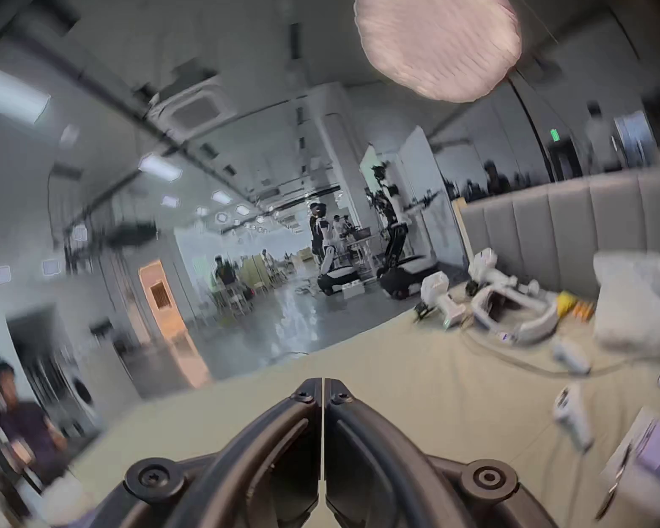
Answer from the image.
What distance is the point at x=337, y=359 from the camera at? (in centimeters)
83.6
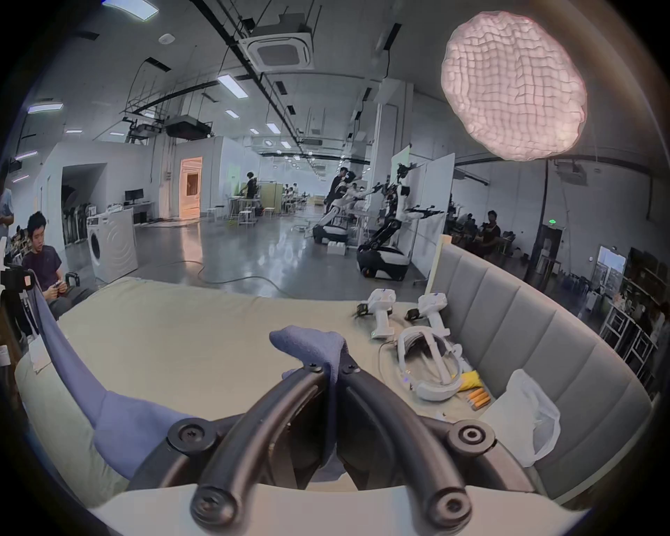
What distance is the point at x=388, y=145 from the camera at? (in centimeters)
492.8
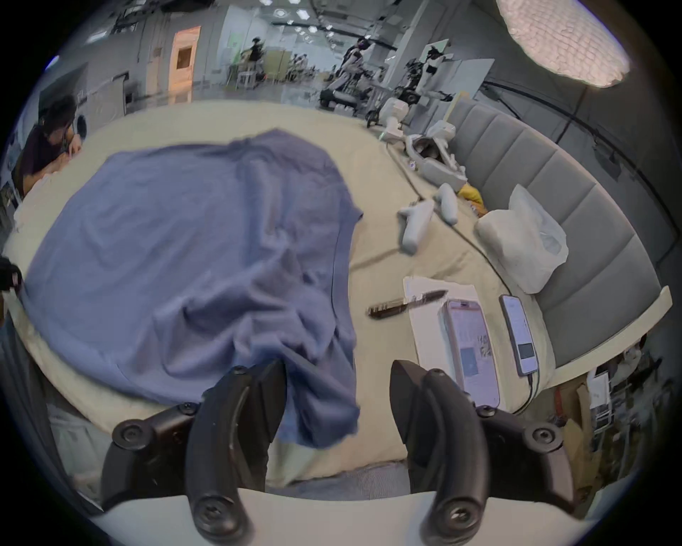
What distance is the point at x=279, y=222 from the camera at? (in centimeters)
24.8
